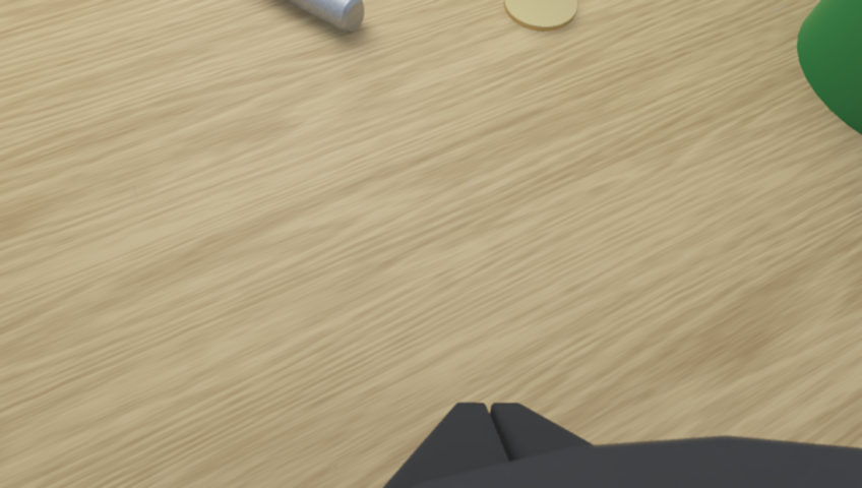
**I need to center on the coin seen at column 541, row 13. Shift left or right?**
right

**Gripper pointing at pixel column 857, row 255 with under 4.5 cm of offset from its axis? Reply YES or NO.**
NO.

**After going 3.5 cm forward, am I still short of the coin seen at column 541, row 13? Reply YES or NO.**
YES.

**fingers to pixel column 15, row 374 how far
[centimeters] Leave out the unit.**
11.0

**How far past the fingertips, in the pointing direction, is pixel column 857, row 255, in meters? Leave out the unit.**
0.035

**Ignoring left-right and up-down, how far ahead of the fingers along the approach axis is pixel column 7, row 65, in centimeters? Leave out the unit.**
7.7

